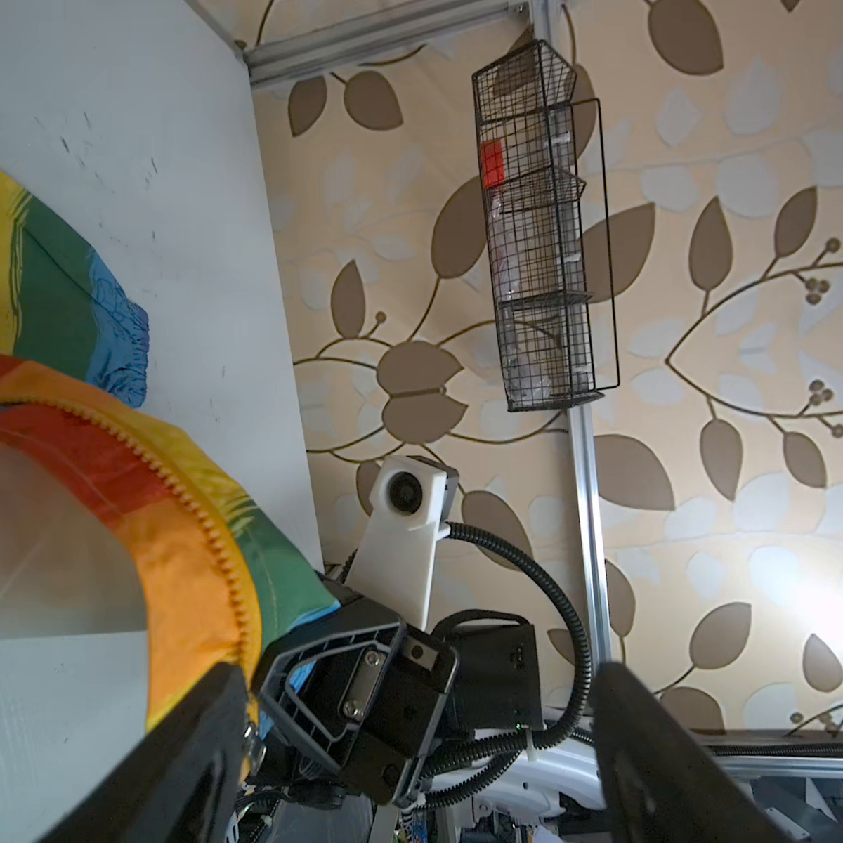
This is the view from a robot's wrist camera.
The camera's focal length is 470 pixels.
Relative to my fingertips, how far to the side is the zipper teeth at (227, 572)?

Left 6 centimeters

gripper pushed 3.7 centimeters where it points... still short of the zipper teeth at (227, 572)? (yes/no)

Yes

